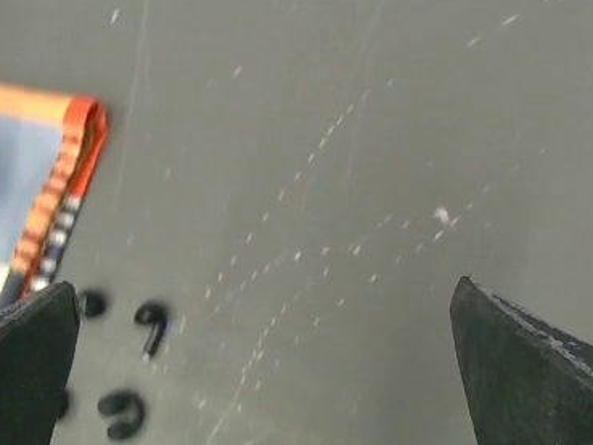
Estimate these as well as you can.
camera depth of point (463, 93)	35.3 cm
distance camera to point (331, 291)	33.8 cm
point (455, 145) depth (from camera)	34.5 cm
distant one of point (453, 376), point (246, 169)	point (246, 169)
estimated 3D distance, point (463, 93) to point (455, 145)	3.2 cm
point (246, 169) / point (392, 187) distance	8.8 cm
